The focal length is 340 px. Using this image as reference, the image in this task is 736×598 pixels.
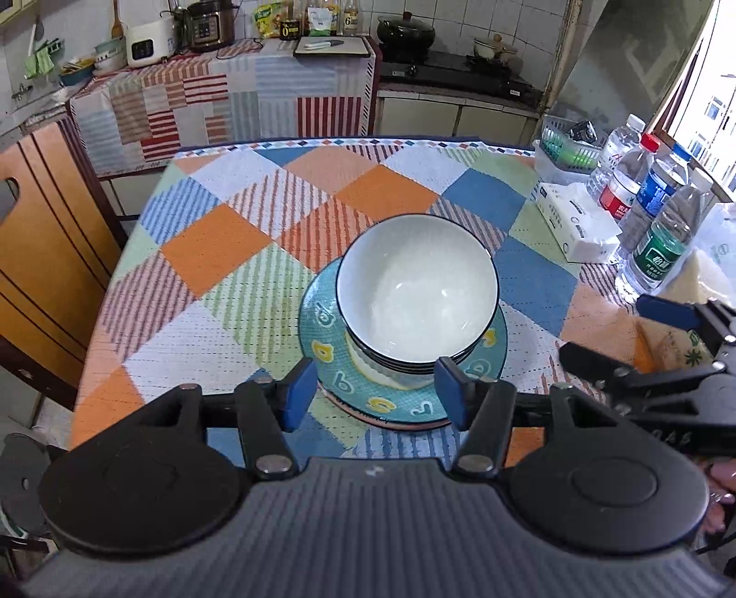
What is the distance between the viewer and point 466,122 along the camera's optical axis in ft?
4.248

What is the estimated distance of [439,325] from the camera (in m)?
0.247

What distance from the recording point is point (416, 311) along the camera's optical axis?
0.261m

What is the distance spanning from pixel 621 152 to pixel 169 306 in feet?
2.257

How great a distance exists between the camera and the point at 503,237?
469 mm

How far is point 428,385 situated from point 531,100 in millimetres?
1464

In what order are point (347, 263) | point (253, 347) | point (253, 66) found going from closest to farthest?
1. point (347, 263)
2. point (253, 347)
3. point (253, 66)

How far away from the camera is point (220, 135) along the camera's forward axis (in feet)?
3.939

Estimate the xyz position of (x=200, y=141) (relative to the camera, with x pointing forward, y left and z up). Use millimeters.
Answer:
(1201, 705, 589)

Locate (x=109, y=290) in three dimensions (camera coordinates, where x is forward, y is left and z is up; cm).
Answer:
(35.7, 34.7, -0.7)

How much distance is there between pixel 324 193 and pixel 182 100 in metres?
1.038

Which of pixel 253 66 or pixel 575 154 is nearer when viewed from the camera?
pixel 575 154

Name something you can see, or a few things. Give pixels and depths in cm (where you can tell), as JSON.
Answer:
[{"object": "small basket", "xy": [566, 142], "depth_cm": 48.3}, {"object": "wooden chair", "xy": [42, 248]}, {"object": "tissue pack", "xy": [575, 220], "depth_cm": 43.2}]

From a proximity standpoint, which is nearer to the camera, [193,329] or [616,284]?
[193,329]

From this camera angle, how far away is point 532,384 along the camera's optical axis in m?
0.327

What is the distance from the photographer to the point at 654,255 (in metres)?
0.341

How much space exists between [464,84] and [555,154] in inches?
35.73

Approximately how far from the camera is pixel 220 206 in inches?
18.37
